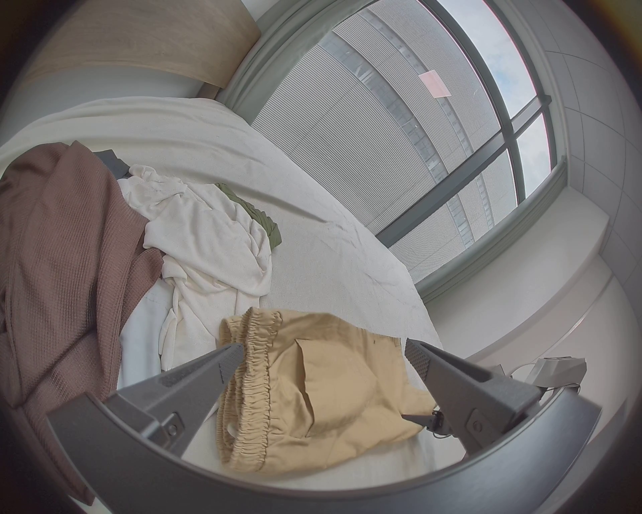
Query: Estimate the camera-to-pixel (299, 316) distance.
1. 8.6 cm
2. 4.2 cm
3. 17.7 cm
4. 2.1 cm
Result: 3
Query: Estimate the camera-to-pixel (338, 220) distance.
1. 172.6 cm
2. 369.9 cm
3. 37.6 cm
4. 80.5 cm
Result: 4
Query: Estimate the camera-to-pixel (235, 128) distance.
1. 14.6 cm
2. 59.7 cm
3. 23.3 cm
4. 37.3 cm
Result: 2
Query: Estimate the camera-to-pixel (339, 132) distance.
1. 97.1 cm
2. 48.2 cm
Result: 1
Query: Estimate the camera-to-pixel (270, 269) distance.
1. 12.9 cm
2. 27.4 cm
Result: 2
